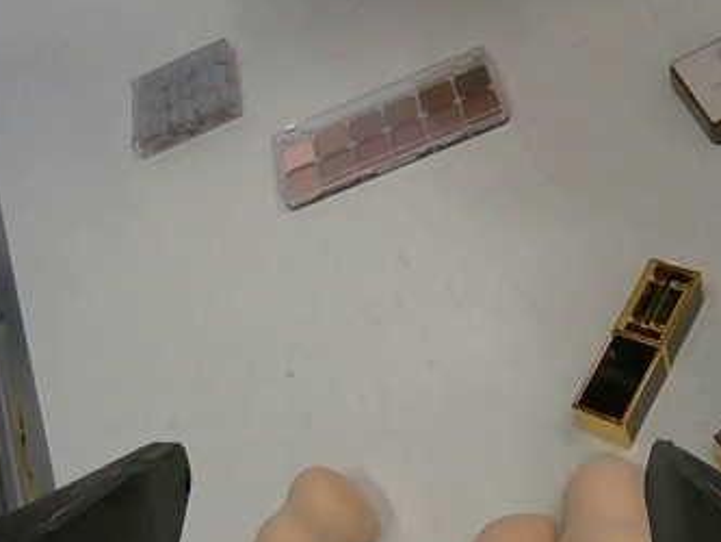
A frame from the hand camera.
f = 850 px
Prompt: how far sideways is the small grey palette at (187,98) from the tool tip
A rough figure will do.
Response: 0.16 m to the left

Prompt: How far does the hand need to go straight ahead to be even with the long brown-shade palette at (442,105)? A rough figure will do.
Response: Around 0.32 m

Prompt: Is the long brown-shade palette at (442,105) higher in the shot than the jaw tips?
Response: Yes

